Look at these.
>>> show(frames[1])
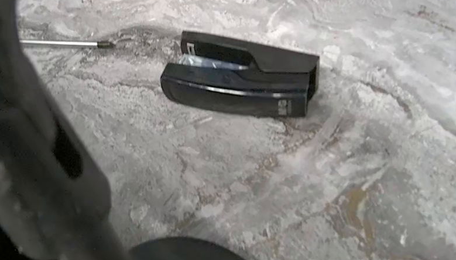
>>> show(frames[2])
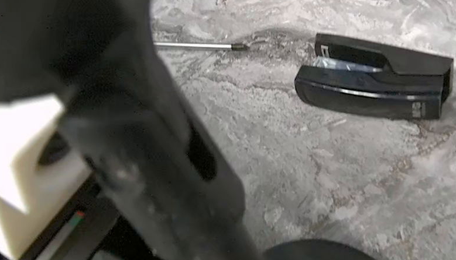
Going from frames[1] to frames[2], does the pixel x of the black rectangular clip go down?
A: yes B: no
B

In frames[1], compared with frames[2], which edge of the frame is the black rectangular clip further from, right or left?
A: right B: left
A

